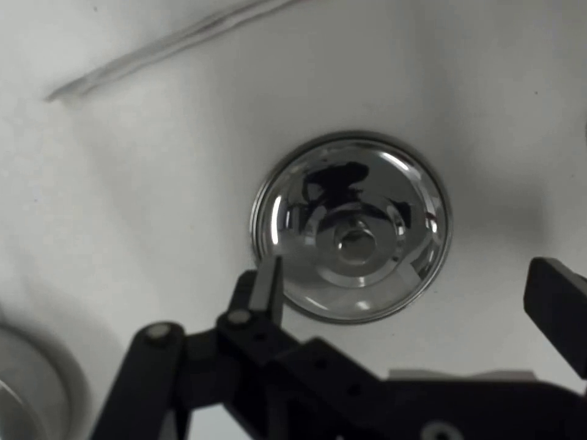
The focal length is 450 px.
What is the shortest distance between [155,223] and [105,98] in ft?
0.188

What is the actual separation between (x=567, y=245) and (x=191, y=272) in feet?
0.600

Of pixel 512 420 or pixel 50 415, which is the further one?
pixel 50 415

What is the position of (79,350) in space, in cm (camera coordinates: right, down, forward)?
(-10.4, 6.4, 22.5)

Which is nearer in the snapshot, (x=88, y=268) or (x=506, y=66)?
(x=506, y=66)

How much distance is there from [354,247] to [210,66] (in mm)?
102

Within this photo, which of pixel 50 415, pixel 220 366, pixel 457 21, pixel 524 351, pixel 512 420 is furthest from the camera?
pixel 524 351

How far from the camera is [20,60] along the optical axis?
0.190 metres

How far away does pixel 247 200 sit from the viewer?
0.206m

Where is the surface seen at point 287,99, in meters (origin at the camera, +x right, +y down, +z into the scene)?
(-0.002, -0.052, 0.194)

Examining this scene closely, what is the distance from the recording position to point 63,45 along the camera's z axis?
18.4cm

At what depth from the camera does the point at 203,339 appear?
4.64 inches

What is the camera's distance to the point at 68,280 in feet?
0.707

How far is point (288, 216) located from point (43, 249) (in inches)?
4.42

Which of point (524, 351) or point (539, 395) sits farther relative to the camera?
point (524, 351)

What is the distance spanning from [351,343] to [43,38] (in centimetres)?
19.1

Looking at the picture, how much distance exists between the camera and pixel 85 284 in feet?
0.709

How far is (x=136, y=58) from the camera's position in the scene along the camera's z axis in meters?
0.187

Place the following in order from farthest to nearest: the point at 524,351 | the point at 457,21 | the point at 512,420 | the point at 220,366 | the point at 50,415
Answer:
the point at 524,351
the point at 50,415
the point at 457,21
the point at 220,366
the point at 512,420

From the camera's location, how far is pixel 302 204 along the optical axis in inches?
8.05

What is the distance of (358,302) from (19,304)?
160mm

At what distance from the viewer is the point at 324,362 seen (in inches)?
3.66

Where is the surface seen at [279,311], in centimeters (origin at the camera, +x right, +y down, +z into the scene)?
(-0.4, 2.8, 13.9)
